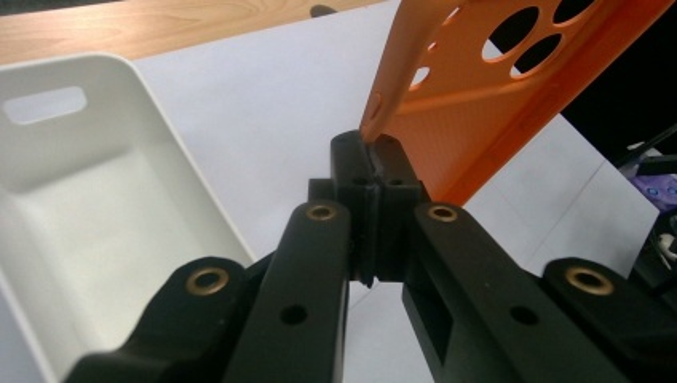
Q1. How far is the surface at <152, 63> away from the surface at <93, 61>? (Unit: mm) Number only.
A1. 132

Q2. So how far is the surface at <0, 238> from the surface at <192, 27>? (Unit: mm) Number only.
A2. 298

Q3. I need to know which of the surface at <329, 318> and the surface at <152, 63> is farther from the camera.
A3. surface at <152, 63>

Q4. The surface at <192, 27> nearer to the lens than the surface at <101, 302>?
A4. No

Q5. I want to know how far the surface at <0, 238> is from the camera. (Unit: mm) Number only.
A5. 178

